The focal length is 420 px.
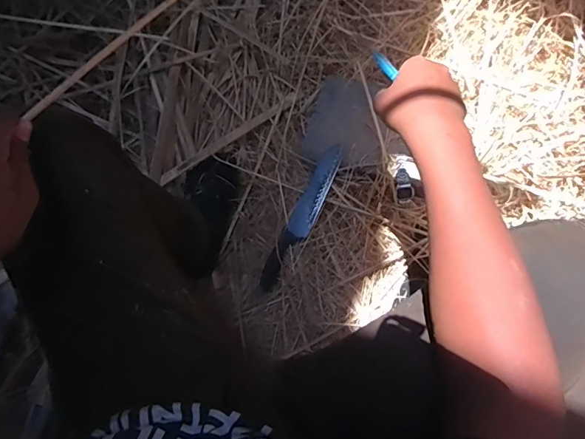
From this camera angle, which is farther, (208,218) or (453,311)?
(208,218)

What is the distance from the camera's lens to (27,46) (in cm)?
95.5

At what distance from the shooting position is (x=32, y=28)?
96.5 cm

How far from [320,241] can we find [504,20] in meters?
0.57

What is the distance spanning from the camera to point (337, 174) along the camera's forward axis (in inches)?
30.86

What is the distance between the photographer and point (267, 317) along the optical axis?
0.77 metres

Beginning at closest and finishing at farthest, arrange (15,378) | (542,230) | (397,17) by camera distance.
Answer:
(542,230)
(15,378)
(397,17)

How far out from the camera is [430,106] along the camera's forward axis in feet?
1.23

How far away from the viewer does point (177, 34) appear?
3.093 feet

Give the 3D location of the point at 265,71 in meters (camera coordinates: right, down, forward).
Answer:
(-0.058, -0.322, 0.919)

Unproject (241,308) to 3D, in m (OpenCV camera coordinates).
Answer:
(-0.097, 0.168, 0.799)

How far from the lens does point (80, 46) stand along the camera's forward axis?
3.224ft

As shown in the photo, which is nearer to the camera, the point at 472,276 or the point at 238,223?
the point at 472,276

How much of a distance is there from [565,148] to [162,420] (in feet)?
2.67

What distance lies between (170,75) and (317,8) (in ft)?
1.12

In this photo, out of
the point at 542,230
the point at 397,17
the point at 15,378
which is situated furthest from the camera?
the point at 397,17

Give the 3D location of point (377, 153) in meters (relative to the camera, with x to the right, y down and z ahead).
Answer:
(0.156, -0.122, 0.772)

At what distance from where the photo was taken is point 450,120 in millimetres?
365

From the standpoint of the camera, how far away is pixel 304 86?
36.61 inches

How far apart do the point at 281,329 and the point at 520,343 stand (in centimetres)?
51.4

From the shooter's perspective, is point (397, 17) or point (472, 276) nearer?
point (472, 276)

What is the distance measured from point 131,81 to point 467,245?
825 mm

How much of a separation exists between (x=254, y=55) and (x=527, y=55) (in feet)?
1.82
